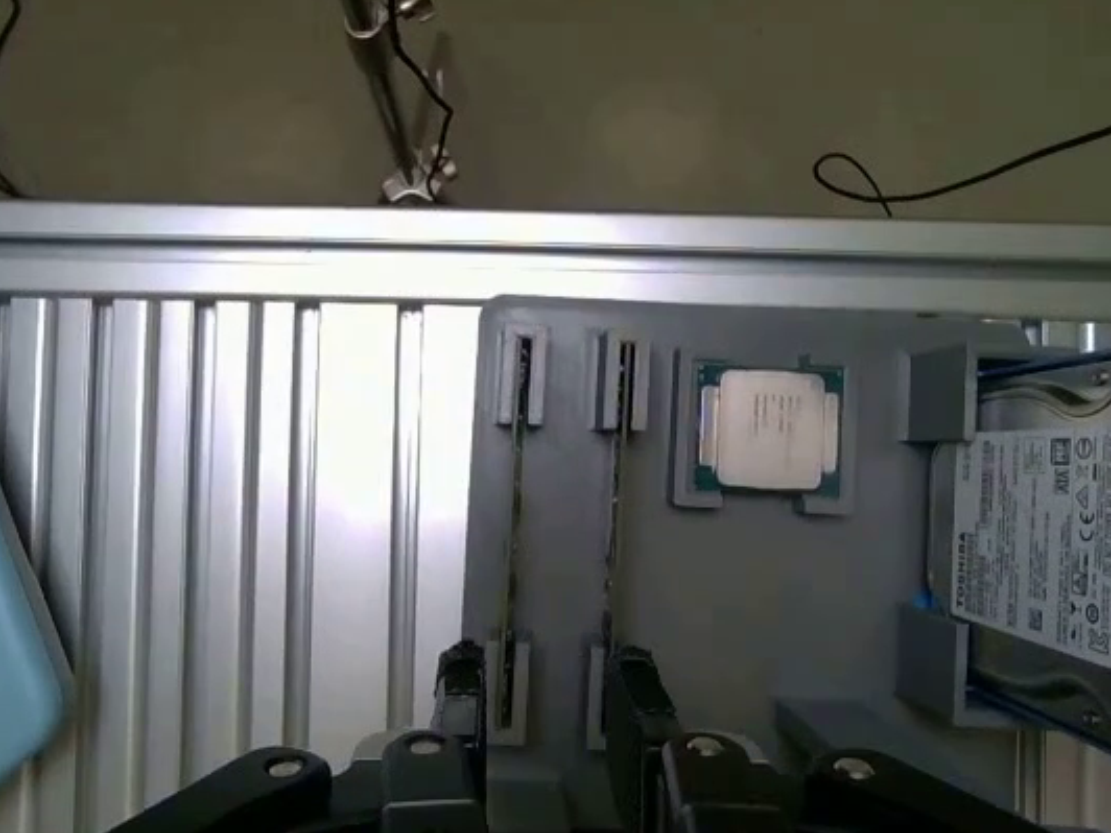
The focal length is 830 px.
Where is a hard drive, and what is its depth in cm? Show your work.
Pixel: (1036, 506)
Endpoints: (1036, 364), (1036, 719)
Size in pixels = 719 - 364 = 355 px
True size: about 10.6 cm
Depth = focal length * true size / size in pixels = 830 * 10.6 / 355 = 24.8 cm
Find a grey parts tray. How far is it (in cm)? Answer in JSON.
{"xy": [759, 596], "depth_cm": 30.1}
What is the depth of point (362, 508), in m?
0.31
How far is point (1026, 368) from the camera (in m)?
0.26
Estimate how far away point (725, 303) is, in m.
0.31
